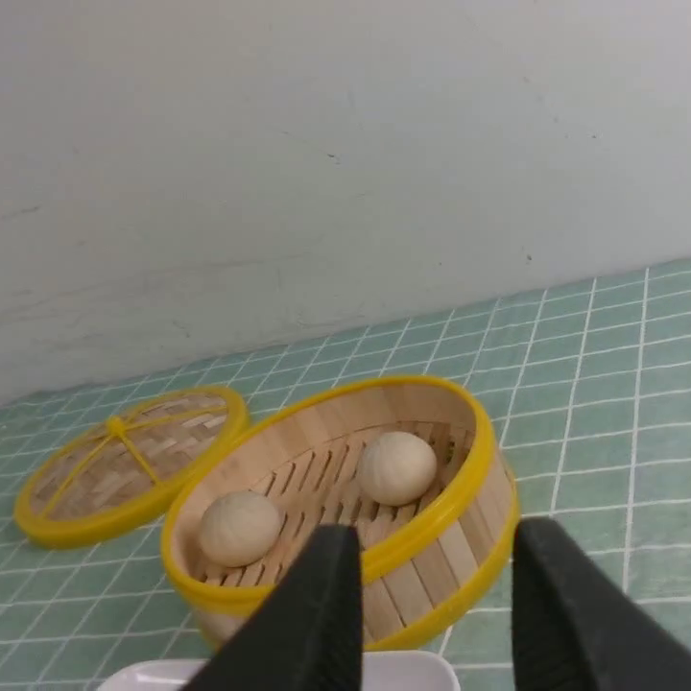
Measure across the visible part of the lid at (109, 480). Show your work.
Actual span ≈ 22.3 cm
Edge pixels: (22, 530), (243, 404)
Apparent span = √((243 - 22)² + (530 - 404)²) = 254 px
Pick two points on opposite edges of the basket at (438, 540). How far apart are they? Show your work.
Actual span ≈ 20.6 cm
Edge pixels: (184, 596), (505, 463)
Apparent span = √((505 - 184)² + (596 - 463)²) = 347 px
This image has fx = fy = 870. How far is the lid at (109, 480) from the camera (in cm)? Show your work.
Depth = focal length × actual span / apparent span = 870 × 22.3 / 254 = 76.4 cm
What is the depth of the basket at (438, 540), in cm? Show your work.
Depth = focal length × actual span / apparent span = 870 × 20.6 / 347 = 51.6 cm
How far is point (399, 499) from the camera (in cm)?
55.7
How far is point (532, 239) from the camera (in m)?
0.824
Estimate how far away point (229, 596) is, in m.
0.483
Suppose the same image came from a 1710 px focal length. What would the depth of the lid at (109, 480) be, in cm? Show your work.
Depth = focal length × actual span / apparent span = 1710 × 22.3 / 254 = 150.1 cm
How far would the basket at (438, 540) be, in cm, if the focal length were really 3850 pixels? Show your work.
Depth = focal length × actual span / apparent span = 3850 × 20.6 / 347 = 228.6 cm
